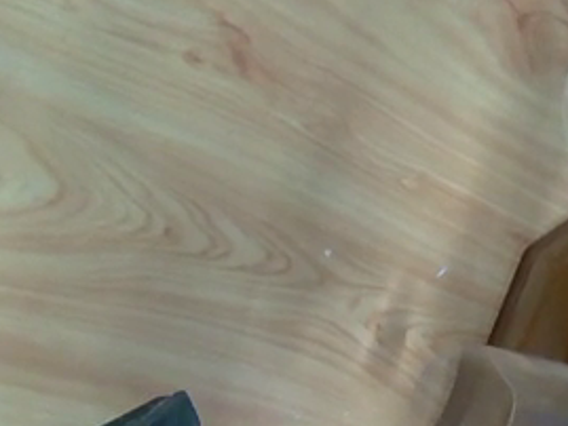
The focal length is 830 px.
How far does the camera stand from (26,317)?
0.340m

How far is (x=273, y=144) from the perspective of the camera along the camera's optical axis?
1.249ft

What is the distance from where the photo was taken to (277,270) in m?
0.380

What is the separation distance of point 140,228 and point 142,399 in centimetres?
7.2

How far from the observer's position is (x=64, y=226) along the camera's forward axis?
13.63 inches

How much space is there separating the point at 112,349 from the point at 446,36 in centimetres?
21.8

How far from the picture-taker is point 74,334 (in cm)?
34.6

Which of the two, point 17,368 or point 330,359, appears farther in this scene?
point 330,359

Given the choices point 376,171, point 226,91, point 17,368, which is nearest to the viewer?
point 17,368

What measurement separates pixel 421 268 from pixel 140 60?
0.161m

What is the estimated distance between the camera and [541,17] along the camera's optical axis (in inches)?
17.32

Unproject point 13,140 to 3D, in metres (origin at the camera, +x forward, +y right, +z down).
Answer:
(0.341, -0.101, -0.026)

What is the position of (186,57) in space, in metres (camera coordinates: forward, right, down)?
(0.367, -0.039, -0.064)

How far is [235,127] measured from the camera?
37.4 centimetres

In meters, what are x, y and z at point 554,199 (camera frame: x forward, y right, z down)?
(0.442, 0.148, -0.009)

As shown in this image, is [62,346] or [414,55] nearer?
[62,346]

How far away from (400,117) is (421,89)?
1.9 centimetres

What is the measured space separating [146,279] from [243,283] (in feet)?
0.138

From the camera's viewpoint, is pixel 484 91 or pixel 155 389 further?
pixel 484 91

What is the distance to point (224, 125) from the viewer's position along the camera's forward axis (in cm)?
37.2

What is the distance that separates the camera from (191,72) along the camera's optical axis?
1.207 feet

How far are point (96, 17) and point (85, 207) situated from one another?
0.246ft

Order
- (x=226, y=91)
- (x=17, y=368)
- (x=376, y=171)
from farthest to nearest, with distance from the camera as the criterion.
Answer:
1. (x=376, y=171)
2. (x=226, y=91)
3. (x=17, y=368)
